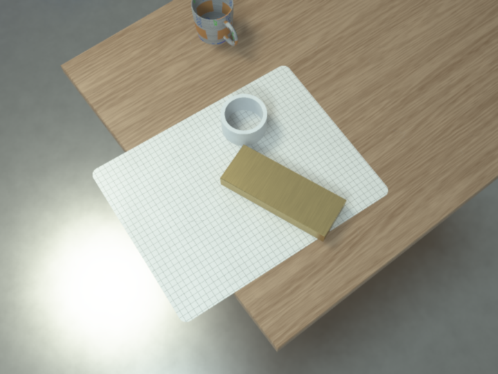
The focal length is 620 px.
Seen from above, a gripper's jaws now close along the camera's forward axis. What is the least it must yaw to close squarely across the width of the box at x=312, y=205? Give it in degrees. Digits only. 32
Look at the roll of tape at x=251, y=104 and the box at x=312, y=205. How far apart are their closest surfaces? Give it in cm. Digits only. 1.2
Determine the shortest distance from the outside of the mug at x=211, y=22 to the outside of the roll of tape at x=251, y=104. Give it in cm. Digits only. 12.8
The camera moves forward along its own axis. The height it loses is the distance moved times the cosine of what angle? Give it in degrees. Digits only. 25
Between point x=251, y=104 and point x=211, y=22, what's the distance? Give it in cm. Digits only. 19.1
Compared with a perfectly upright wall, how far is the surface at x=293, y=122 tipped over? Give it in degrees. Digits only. 90
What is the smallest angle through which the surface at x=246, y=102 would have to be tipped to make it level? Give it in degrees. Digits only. 90
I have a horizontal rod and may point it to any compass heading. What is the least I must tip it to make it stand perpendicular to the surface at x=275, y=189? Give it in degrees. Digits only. 90
